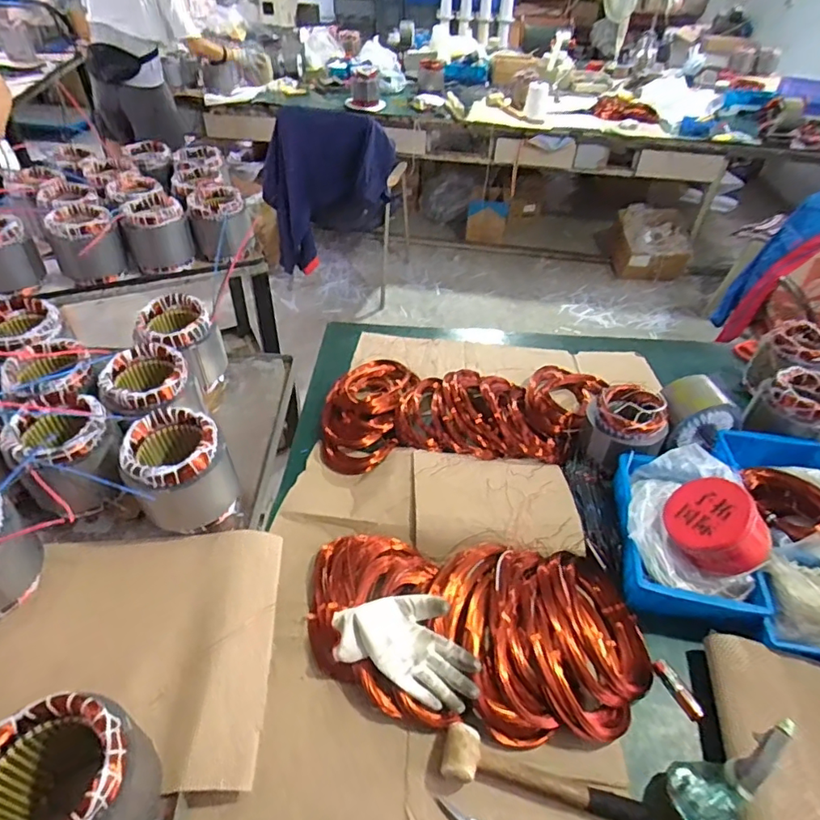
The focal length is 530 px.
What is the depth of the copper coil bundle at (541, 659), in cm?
79.6
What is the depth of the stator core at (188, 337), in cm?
108.6
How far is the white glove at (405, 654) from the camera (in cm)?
75.3
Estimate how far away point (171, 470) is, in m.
0.784
